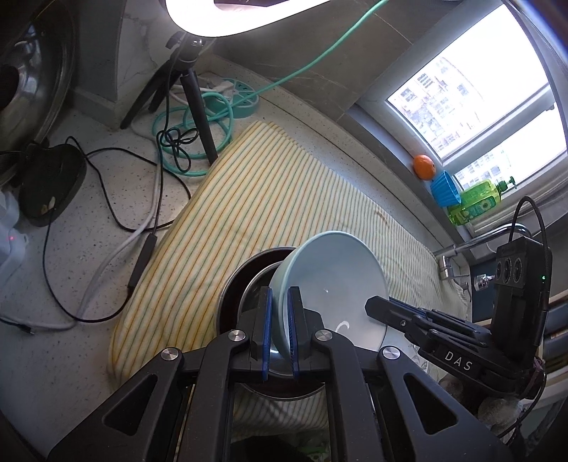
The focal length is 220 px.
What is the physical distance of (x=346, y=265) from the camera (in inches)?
6.75

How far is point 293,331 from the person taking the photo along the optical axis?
0.269ft

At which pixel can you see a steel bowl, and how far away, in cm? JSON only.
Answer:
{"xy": [245, 284], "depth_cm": 17.3}

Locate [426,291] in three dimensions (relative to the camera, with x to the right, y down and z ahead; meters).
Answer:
(0.352, 0.131, 0.424)

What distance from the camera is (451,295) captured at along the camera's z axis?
49.2 cm

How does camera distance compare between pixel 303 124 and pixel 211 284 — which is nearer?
pixel 211 284

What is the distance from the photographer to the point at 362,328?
166mm

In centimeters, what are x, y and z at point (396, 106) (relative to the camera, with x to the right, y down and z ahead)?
(33.3, -37.3, 47.9)

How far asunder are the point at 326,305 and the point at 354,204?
0.276 m

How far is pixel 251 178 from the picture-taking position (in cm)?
30.0

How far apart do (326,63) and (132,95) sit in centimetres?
37.9

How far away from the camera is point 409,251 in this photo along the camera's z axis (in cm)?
44.1

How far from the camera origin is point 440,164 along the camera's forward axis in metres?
0.540

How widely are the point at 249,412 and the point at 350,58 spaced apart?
606 millimetres

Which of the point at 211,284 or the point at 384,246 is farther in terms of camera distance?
the point at 384,246

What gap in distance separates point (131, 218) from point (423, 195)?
68.5cm

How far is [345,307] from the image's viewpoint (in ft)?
0.563

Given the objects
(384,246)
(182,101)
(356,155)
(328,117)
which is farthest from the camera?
(356,155)
